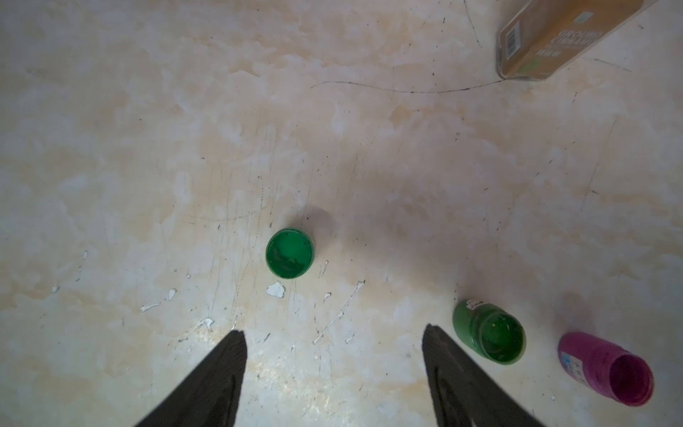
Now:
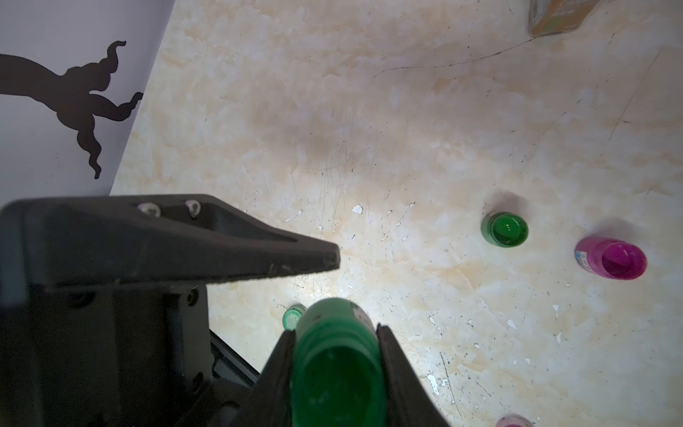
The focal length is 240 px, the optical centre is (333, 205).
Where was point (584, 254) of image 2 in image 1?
[577, 362]
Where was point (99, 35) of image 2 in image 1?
out of view
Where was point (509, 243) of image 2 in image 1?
[502, 357]
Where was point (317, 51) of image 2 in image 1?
[222, 32]
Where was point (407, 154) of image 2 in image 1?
[355, 207]
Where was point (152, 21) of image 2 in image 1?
out of view
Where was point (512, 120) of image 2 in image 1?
[485, 175]
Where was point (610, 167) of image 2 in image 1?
[584, 244]
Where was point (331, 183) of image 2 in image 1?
[233, 244]
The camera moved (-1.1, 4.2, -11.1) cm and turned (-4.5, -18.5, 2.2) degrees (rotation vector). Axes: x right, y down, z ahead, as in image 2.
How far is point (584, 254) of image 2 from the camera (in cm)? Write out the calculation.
Match in image 1: (577, 362)
Lens distortion: small, but non-square pixels can throw off triangulation
Depth ≈ 22.3 cm
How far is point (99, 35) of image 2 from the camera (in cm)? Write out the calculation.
Match in image 1: out of view, so can't triangulate
Depth ≈ 40.8 cm
